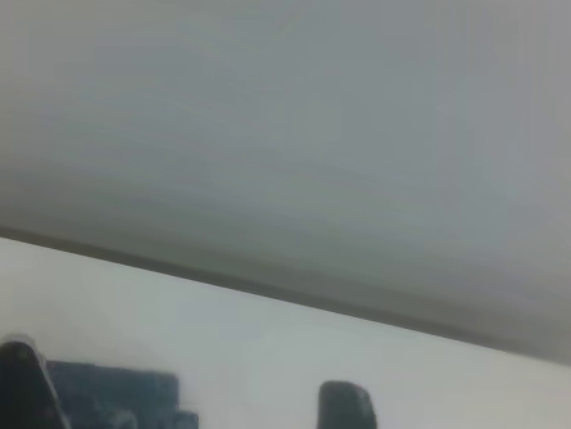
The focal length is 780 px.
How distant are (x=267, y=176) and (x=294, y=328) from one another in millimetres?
161

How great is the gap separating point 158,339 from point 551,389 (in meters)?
0.37

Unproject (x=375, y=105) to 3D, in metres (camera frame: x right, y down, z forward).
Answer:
(0.065, -0.078, 0.568)

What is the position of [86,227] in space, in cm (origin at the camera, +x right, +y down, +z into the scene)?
(-20.3, 1.4, 78.9)

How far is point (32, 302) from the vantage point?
2.333 ft

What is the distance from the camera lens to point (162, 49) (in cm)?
55.7

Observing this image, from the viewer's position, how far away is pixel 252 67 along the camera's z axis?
0.56m

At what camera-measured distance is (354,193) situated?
666 mm

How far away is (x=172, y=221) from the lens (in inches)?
29.63

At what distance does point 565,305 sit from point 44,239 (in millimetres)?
534

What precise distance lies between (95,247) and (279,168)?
27.4 cm

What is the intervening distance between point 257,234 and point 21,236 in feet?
0.90

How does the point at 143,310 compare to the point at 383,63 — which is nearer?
the point at 383,63

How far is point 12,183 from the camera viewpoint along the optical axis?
74.3cm

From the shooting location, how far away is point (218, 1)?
1.678 ft

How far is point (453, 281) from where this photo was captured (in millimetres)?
760

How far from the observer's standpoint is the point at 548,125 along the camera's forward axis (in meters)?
0.56

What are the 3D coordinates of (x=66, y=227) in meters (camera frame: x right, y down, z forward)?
(-0.226, 0.014, 0.796)

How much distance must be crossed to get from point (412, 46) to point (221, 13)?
127mm

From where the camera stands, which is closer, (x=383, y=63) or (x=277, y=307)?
(x=383, y=63)
